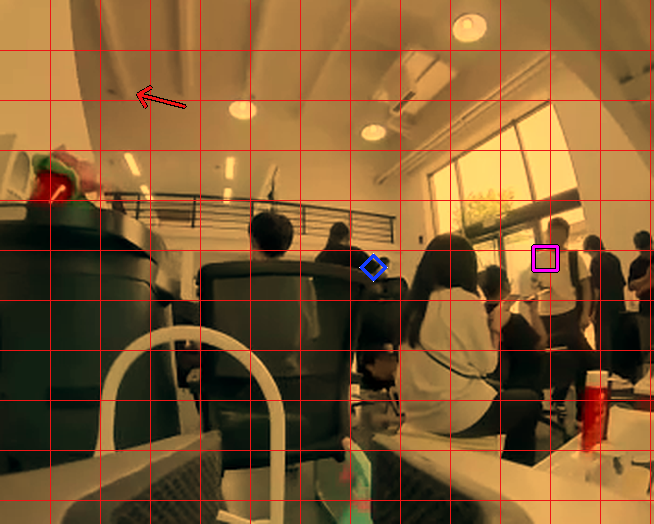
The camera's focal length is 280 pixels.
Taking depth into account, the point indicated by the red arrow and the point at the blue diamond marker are 686 cm apart.
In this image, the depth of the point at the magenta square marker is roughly 227 cm.
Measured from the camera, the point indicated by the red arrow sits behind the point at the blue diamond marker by 316 cm.
